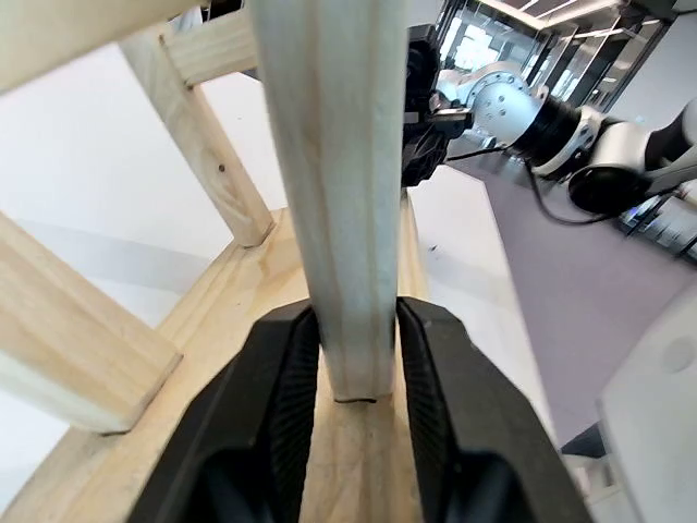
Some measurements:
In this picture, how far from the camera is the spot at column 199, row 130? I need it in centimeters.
Approx. 20.2cm
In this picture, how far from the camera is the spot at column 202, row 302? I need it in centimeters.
Approx. 19.2cm
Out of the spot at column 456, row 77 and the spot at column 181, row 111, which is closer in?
The spot at column 181, row 111
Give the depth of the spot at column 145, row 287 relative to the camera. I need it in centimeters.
Approx. 22.1cm
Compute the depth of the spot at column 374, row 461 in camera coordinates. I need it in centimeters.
Approx. 10.4cm
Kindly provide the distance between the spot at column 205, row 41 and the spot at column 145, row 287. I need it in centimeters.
Approx. 15.1cm
